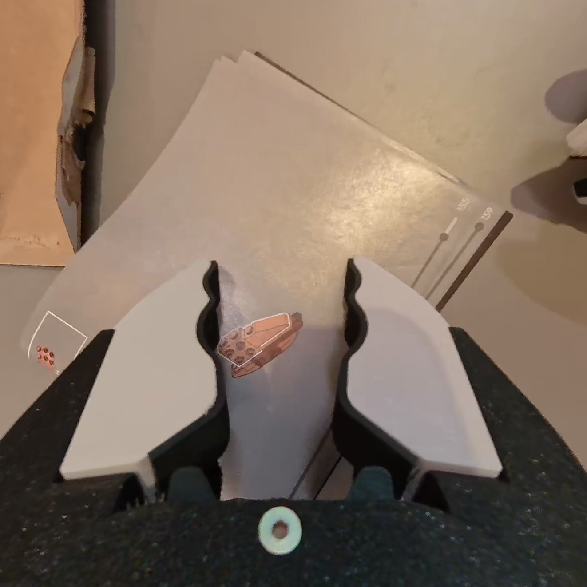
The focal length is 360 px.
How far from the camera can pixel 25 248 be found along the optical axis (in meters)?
0.176

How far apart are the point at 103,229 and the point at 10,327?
0.259ft

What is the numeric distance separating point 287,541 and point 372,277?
0.083 metres

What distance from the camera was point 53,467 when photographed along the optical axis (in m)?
0.063

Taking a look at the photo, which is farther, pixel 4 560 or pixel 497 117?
pixel 497 117

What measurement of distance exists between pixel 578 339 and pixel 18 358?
0.844 ft

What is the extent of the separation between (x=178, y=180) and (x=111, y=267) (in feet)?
0.165

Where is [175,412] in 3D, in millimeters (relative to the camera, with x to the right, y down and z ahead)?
(-25, 25, 74)

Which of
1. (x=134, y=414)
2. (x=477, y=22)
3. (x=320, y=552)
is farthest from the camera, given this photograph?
(x=477, y=22)

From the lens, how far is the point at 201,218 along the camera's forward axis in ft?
0.527

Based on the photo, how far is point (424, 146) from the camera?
144 mm

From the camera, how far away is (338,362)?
0.511ft

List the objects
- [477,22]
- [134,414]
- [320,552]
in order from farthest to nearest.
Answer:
[477,22]
[134,414]
[320,552]

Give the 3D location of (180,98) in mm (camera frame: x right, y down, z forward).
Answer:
(-52, -89, 160)

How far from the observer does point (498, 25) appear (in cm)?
13.6

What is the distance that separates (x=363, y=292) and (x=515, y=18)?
121 mm

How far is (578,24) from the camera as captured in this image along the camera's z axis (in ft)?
0.431

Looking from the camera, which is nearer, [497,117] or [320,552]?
[320,552]

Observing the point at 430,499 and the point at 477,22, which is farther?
the point at 477,22

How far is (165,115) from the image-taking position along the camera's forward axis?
0.529 ft

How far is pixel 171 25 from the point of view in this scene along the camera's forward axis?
15.8cm

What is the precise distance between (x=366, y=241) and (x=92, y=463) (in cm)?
12.1

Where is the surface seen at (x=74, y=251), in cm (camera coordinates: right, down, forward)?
(-10.5, -2.0, 16.7)
